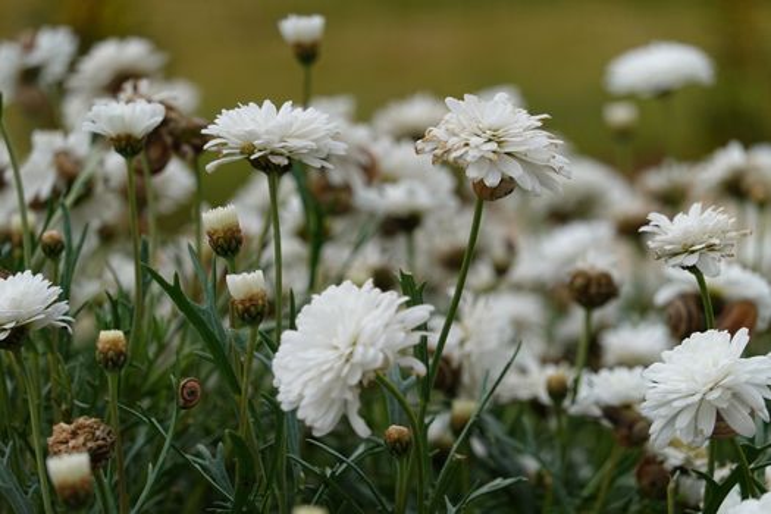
<question>I need the width of the slender stem at <135, 256>. [cm]</question>
<answer>0.2 cm</answer>
<question>I'm about to grab the dried brown bud at <84, 439>. How wide is it? [cm]</question>
<answer>1.7 cm</answer>
<question>open gripper how much for the unopened flower bud at <72, 478>? [cm]</question>
<answer>1.0 cm</answer>
